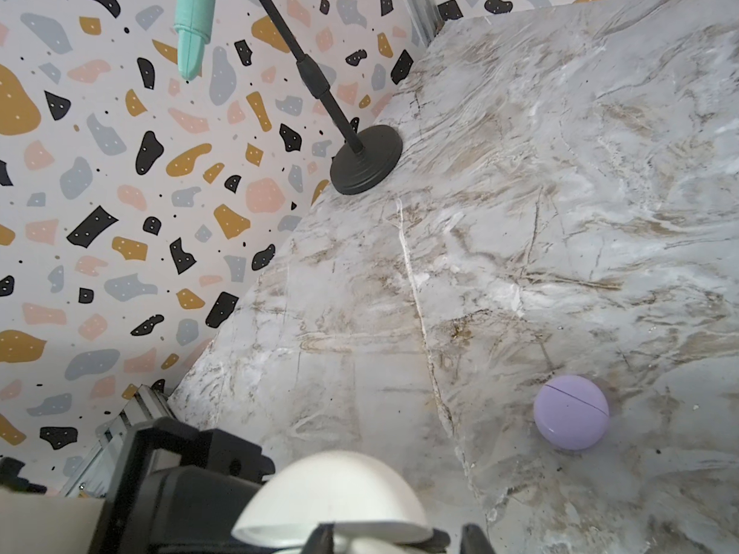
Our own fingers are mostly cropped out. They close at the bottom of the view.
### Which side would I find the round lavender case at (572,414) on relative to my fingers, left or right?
right

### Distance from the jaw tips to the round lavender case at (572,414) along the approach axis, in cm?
about 16.0 cm

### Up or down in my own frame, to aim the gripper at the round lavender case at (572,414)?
down

